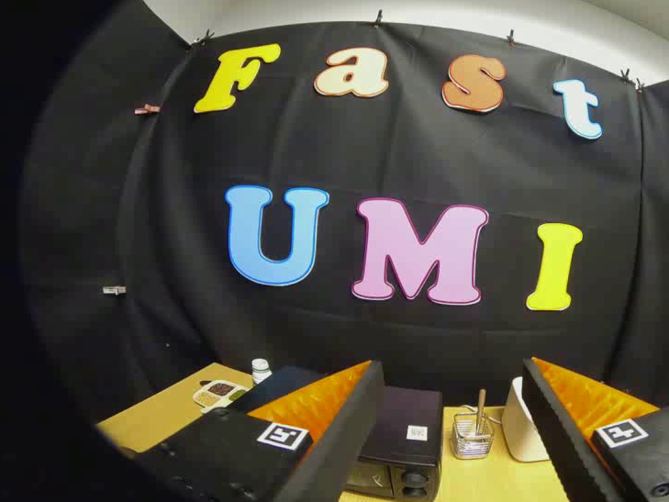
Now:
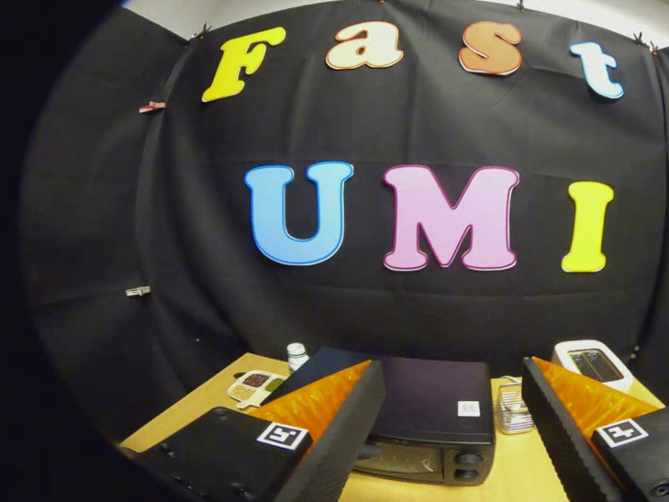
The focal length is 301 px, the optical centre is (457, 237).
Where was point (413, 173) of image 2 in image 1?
[385, 207]
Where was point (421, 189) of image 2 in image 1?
[392, 223]
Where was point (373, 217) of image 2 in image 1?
[344, 246]
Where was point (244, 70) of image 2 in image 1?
[237, 85]
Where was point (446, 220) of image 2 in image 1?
[414, 254]
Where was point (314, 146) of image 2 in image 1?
[294, 170]
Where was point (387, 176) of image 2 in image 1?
[361, 207]
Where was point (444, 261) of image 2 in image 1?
[410, 293]
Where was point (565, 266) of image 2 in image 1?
[530, 304]
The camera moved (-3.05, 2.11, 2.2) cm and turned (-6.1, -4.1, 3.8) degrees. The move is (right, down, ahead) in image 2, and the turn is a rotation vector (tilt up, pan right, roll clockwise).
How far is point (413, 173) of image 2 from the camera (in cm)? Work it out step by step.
Match in image 1: (385, 207)
Lens distortion: too large to triangulate
Estimated depth ≈ 77.8 cm
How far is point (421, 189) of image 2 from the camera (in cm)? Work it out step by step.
Match in image 1: (392, 223)
Lens distortion: too large to triangulate
Estimated depth ≈ 78.6 cm
